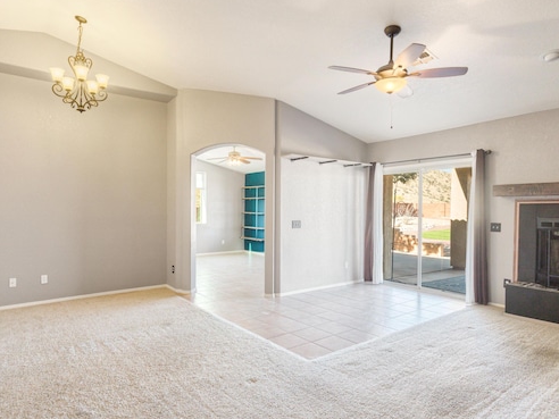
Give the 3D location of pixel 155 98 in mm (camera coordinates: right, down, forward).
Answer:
(-2215, -1977, 5991)

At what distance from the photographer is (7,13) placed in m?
4.16

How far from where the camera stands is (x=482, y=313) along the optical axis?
5.10 meters

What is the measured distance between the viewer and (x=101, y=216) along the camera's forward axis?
565 cm

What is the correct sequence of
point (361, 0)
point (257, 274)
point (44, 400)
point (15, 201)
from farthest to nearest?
point (257, 274) → point (15, 201) → point (361, 0) → point (44, 400)

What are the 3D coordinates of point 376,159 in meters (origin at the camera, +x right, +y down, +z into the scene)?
(2.01, -1.04, 7.19)

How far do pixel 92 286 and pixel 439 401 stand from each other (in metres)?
5.22

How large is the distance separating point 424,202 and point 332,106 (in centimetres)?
256

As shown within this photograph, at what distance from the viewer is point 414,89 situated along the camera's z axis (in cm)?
488

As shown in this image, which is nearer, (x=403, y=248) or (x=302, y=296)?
(x=302, y=296)

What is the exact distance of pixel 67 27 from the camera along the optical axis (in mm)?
4593

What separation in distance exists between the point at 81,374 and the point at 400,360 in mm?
2977

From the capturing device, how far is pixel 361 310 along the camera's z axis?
5128mm

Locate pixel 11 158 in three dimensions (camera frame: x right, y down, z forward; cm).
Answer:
(-391, -75, 486)

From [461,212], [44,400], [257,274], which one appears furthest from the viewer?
[257,274]

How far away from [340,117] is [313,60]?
6.26 feet

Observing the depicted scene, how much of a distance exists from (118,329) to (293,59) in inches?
159

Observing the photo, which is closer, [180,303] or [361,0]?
[361,0]

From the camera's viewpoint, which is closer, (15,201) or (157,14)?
(157,14)

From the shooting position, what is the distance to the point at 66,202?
17.5 feet

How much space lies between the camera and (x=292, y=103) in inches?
233

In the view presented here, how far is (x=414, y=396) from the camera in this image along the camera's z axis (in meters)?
2.75

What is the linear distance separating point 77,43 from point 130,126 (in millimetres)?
1421
